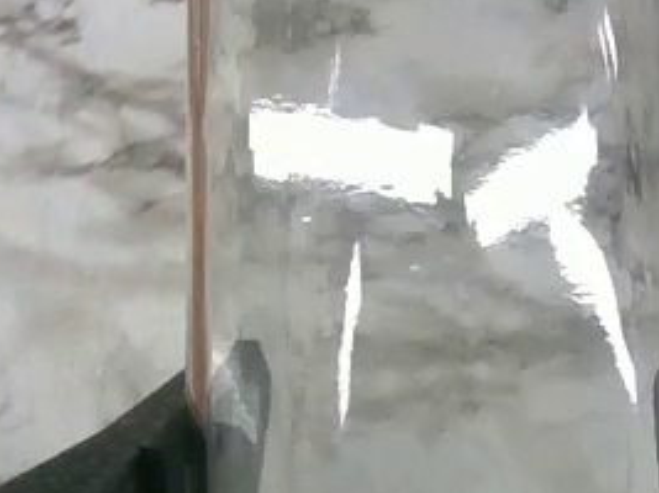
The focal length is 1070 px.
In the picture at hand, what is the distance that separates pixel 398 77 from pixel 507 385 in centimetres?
4.0

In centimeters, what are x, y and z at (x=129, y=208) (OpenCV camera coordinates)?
(-7.7, -1.5, 44.5)

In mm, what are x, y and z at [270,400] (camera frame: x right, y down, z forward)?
(-6, 18, 128)

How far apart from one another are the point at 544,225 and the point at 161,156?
13.20 inches

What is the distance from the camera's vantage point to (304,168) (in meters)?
0.132

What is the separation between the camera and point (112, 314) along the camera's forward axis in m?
0.438

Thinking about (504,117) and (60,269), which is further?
(60,269)

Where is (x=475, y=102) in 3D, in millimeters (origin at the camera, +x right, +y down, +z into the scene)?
(18, -17, 129)

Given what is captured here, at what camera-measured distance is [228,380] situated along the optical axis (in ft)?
0.427

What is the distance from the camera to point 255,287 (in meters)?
0.131

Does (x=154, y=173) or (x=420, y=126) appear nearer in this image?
(x=420, y=126)

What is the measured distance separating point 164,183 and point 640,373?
33.9cm

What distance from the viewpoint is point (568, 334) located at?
0.124 meters

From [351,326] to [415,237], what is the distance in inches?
0.51

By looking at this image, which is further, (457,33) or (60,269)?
(60,269)

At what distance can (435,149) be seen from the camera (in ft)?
0.422

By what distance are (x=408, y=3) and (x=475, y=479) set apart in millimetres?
58

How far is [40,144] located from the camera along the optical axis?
0.459m

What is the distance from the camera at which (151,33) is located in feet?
1.508

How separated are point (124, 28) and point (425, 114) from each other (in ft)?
1.161

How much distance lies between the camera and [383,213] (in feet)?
0.422
